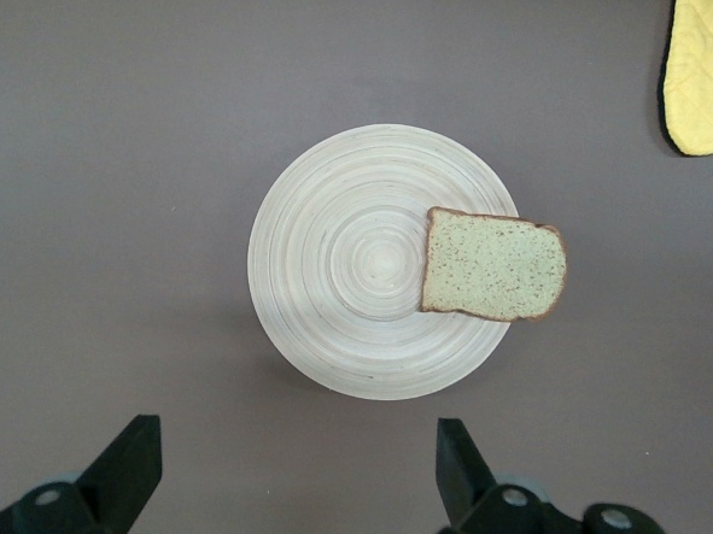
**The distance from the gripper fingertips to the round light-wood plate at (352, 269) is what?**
37.1 centimeters

